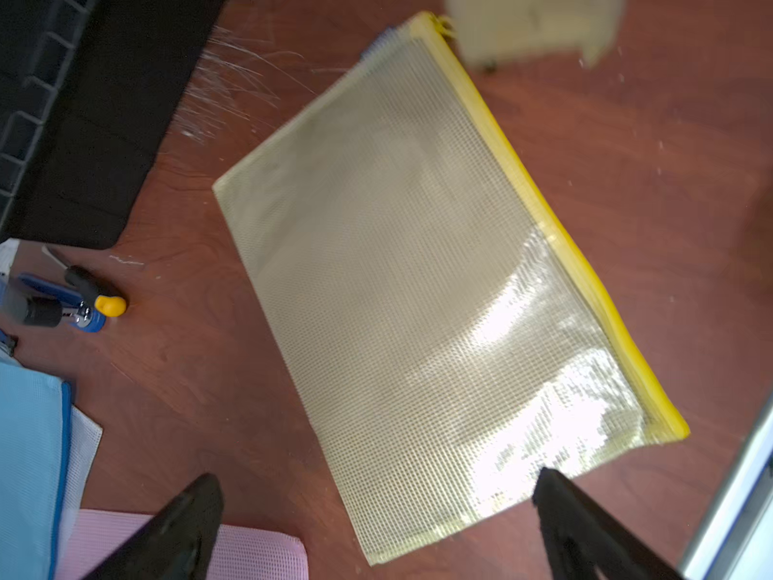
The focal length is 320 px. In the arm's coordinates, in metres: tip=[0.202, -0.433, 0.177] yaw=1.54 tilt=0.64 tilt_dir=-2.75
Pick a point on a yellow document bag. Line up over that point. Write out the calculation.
Yellow document bag: at (427, 300)
Spot straight below the gripper: (446, 388)
Error right in the image ≈ -0.012 m
Error up in the image ≈ 0.063 m
Image right, in the arm's axes = (cos(yaw), sin(yaw)) = (cos(1.54), sin(1.54)) = (0.031, 1.000)
Image up, in the arm's axes = (-sin(yaw), cos(yaw)) = (-1.000, 0.031)
Move = error right × image right + error up × image up = -0.012 × (0.031, 1.000) + 0.063 × (-1.000, 0.031) = (-0.063, -0.010) m
Target = tip + move = (0.202, -0.433) + (-0.063, -0.010) = (0.139, -0.443) m
Distance to move = √((-0.063)² + (-0.010)²) = 0.064 m
Already lined up (within 0.02 m)? 0.064 ≥ 0.02, so no
